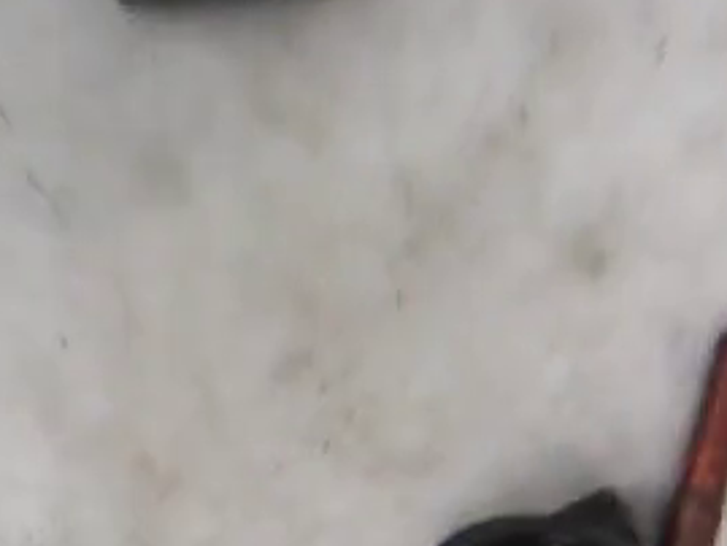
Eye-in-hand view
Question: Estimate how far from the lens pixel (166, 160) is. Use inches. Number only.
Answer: 8.5

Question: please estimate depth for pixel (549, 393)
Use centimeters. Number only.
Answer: 22.4

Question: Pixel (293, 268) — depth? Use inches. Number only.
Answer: 8.6

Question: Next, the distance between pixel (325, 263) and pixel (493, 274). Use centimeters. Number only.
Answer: 2.8

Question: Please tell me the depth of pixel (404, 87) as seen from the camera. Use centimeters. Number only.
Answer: 21.7

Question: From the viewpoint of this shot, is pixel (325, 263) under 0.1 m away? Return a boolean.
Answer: False

